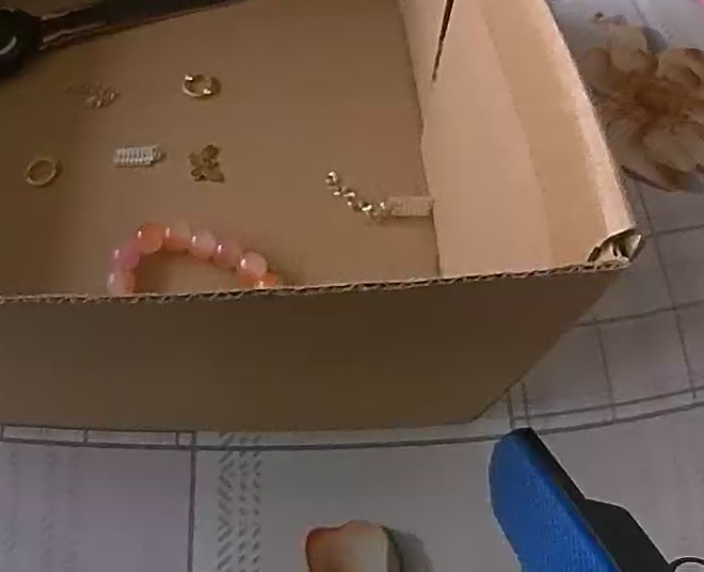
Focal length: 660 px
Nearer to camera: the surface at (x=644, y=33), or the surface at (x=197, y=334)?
the surface at (x=197, y=334)
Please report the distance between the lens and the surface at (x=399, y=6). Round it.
11 in
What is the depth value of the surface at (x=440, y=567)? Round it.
7 in
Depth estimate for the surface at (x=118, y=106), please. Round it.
10 in
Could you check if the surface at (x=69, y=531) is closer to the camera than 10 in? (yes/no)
yes
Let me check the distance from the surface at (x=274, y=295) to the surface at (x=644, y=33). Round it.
10 in
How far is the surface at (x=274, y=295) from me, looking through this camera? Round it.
4 in
